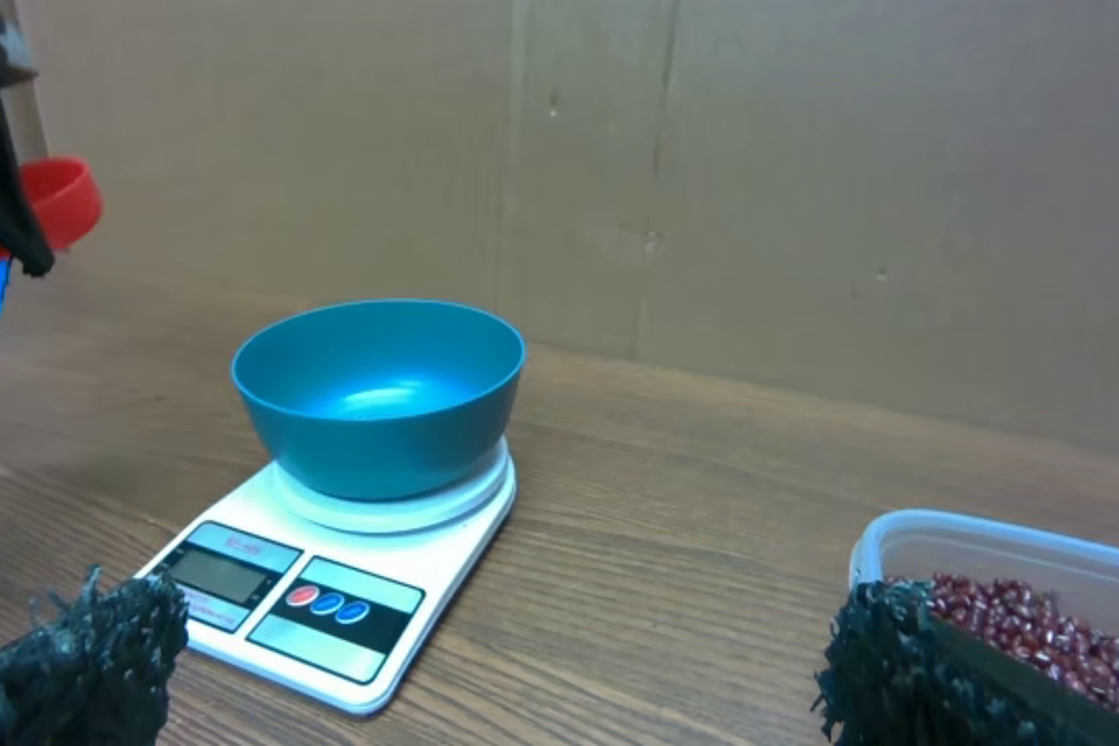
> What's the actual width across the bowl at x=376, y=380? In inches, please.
5.5
